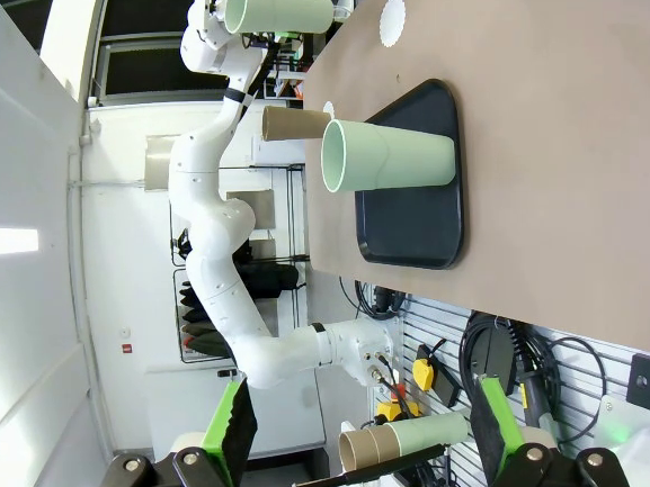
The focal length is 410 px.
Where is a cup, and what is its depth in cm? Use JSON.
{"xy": [364, 155], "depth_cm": 43.9}
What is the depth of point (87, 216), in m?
3.499
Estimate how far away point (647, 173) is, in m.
0.257
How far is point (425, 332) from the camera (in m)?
0.891
